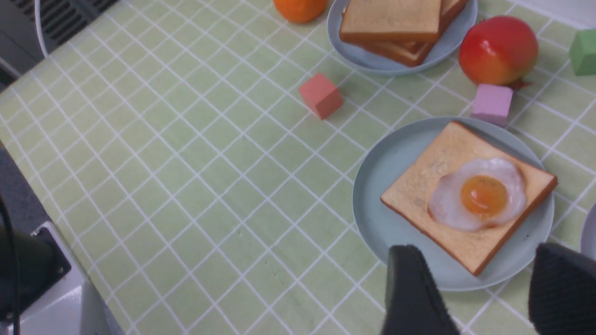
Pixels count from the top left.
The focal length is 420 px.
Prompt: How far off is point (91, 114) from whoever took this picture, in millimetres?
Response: Approximately 629 mm.

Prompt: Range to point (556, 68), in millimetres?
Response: It's 476 mm away.

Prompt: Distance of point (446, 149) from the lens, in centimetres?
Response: It's about 43.6 cm away.

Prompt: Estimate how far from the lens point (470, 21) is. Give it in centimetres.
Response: About 52.2 cm.

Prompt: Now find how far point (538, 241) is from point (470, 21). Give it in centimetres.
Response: The distance is about 28.6 cm.

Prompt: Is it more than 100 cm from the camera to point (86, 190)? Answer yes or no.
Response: No

